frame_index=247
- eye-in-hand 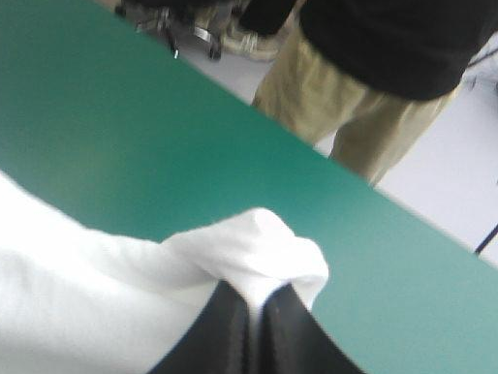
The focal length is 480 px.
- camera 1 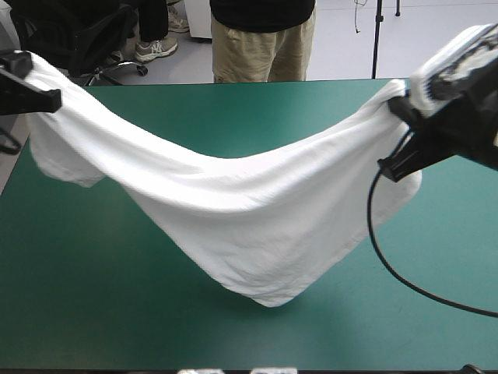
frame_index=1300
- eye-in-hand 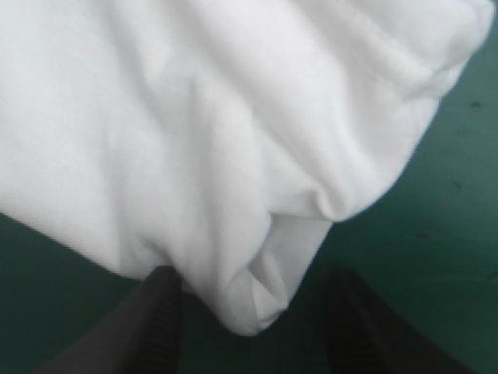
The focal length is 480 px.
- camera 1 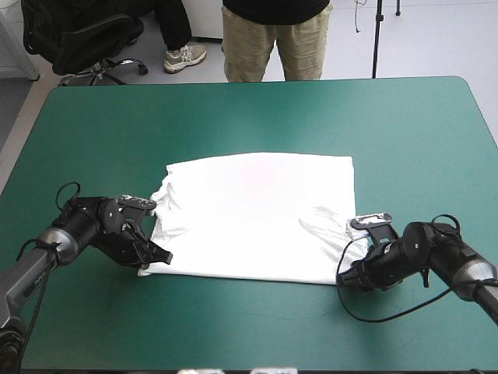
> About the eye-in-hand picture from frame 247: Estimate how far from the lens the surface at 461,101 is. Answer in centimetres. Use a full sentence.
Judging by eye, the surface at 461,101 is 247 centimetres from the camera.
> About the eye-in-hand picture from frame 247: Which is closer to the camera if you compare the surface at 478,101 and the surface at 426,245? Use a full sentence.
Of the surface at 478,101 and the surface at 426,245, the shallower in depth is the surface at 426,245.
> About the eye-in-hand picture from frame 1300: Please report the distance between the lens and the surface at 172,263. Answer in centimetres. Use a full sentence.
The distance between the camera and the surface at 172,263 comes out to 12 centimetres.
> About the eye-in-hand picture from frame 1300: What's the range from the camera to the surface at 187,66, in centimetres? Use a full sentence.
In camera coordinates, the surface at 187,66 has a depth of 11 centimetres.
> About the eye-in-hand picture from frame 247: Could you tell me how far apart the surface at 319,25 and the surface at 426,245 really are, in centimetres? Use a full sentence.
The distance from the surface at 319,25 to the surface at 426,245 is 43 centimetres.
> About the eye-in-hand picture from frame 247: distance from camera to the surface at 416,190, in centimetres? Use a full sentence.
From where the picture was taken, the surface at 416,190 is about 196 centimetres away.
